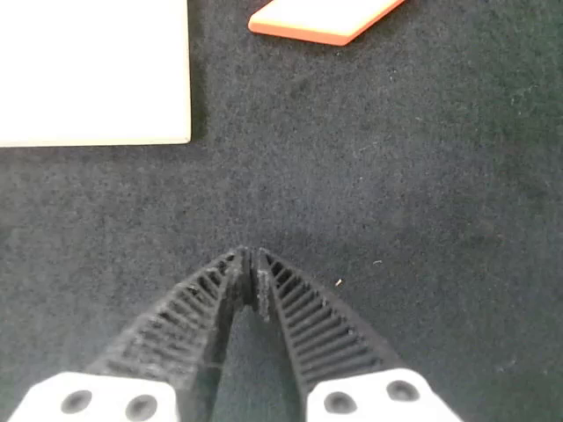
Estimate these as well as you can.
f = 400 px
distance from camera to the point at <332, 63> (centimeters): 15.9
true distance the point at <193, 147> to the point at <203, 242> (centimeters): 3.7
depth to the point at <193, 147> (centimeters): 15.4
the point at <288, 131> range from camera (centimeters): 15.6
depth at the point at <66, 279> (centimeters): 14.8
